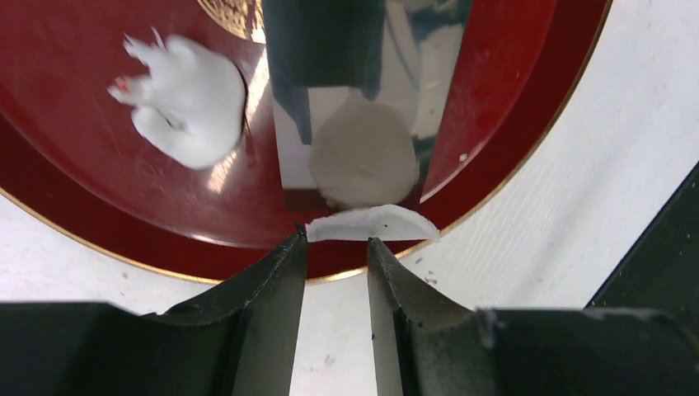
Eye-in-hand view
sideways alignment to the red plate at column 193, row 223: 7.6cm to the left
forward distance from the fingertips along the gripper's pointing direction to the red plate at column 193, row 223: 2.7cm
